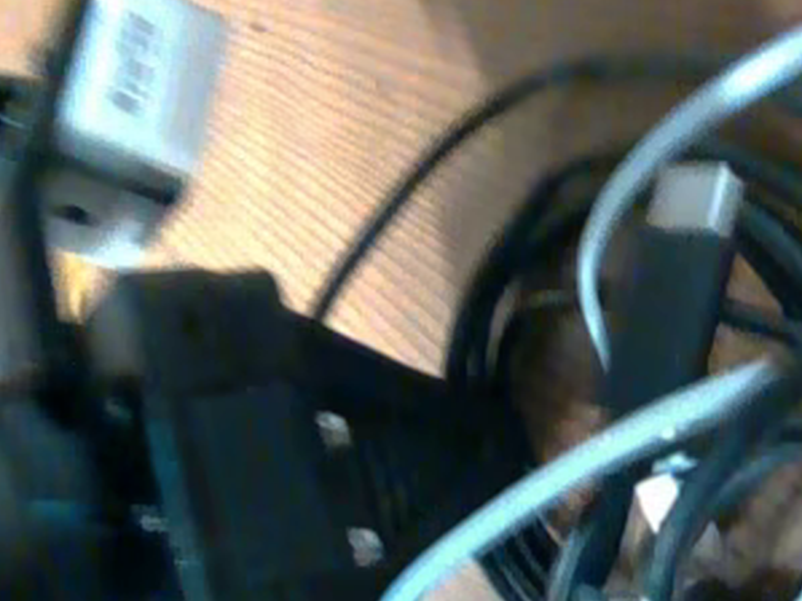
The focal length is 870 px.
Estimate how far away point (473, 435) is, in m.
0.178
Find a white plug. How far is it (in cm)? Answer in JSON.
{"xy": [154, 41], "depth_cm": 14.9}
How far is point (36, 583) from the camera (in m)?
0.112
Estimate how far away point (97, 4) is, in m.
0.146
